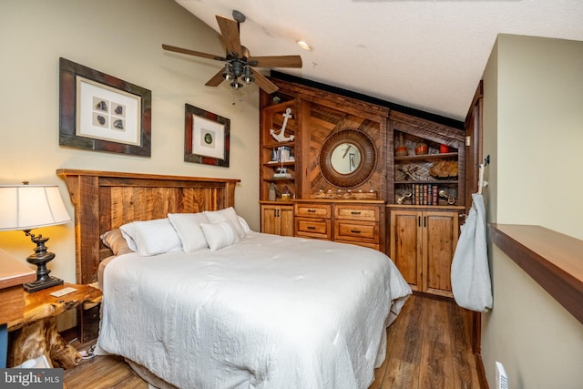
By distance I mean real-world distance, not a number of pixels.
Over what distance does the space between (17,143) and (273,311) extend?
2.12 m

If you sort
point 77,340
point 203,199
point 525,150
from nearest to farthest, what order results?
point 525,150 < point 77,340 < point 203,199

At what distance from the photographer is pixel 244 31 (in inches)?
112

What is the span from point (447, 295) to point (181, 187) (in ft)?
10.6

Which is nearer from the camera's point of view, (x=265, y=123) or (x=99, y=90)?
(x=99, y=90)

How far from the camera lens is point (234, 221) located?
277 cm

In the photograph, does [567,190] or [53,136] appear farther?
[53,136]

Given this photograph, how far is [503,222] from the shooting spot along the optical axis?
1.33 metres

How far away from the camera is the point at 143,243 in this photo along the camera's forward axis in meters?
2.00

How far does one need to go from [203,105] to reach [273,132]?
1.30m

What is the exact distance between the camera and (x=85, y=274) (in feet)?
6.70

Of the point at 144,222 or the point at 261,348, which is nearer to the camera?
the point at 261,348

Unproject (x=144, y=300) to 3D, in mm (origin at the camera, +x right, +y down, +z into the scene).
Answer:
(-899, 646, 1550)

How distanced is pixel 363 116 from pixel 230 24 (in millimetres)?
2012

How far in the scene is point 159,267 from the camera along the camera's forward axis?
1694mm

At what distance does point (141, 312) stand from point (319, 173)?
288 cm

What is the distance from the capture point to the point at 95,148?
7.04 feet

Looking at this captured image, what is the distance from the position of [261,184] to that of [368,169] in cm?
169

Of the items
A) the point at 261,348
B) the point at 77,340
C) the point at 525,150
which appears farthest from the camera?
the point at 77,340

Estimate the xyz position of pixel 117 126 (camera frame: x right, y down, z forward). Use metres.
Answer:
(-1.58, -0.62, 2.31)

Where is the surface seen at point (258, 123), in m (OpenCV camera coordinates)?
(-0.54, -1.15, 4.11)

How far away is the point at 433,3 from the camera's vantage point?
4.22 feet

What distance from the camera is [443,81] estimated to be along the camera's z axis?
6.98 feet
